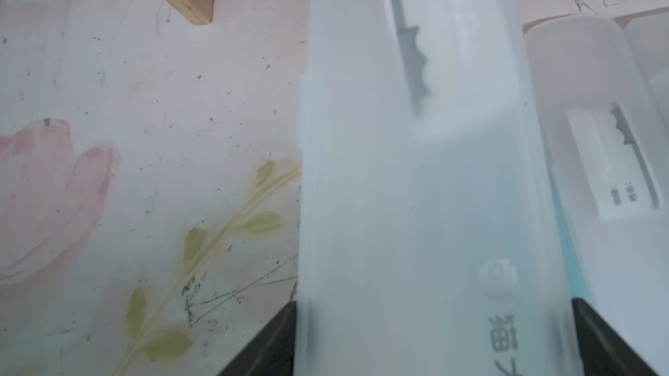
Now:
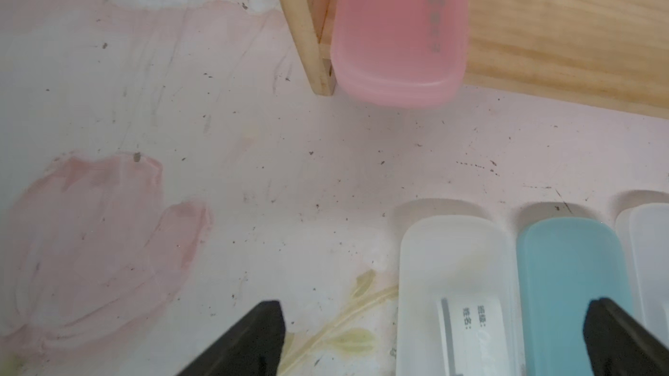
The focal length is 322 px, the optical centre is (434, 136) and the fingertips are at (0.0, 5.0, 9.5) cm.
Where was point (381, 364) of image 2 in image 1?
[290, 237]
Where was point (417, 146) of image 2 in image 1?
[299, 43]
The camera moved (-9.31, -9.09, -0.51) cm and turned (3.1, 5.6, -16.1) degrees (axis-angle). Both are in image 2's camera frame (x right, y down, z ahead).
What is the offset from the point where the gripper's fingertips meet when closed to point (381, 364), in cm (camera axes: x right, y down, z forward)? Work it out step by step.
Match in image 1: (290, 237)
Lens distortion: small
Corrected for the turn = (290, 237) rotated by (-3.1, -5.6, 16.1) degrees = (221, 210)
Shift in x = 221 - 381 = -160 px
Pixels from centre = 221 - 434 = -213 px
Depth = (focal length * move right - pixels from centre * move ahead) / shift = (322 * (-9.31) - (-213) * (-0.51)) / (-160) = (-2997.82 - 108.63) / (-160) = -3106.45 / (-160) = 19.4 cm
Right of the camera ≈ -3.2 cm
Down from the camera ≈ 12.9 cm
From the fingertips = (right, down, depth) - fingertips = (-3.2, 12.9, 19.4) - (0.0, 5.0, 9.5) = (-3.2, 7.9, 9.9) cm
Would the fingertips close on that exact spot? no
